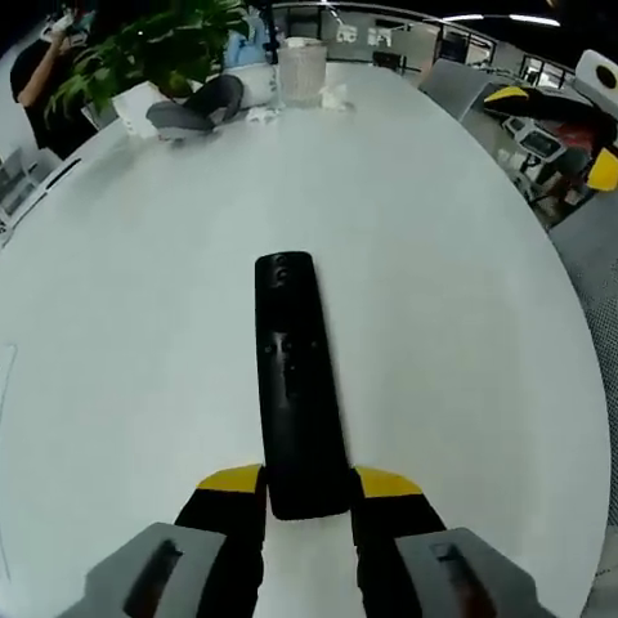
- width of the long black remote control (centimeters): 3.5
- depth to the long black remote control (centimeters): 10.7
